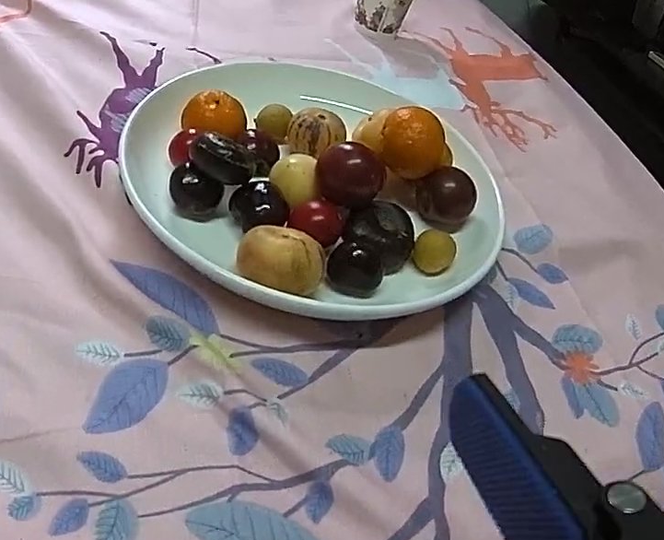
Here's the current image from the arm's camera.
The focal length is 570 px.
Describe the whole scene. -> A table is covered with a pink cloth patterned with blue leaves, branches and colourful antlered animals. Near the middle is a pale plate holding round fruit in orange, red, yellow, green and very dark purple. A patterned cup is partly visible at the top, and a blue and black part of the gripper reaches in from the lower right.
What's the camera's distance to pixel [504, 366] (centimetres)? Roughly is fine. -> 32 cm
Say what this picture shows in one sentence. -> A pale oval plate of assorted fruit sits on a pink tablecloth printed with leaves, branches and animals, with a blue and black gripper part in the lower right.
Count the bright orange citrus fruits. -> There are two bright orange citrus fruits.
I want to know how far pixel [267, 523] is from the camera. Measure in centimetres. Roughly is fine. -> 22 cm
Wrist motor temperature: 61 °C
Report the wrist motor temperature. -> The wrist motor temperature is 61 °C.
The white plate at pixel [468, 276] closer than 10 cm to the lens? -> Nope
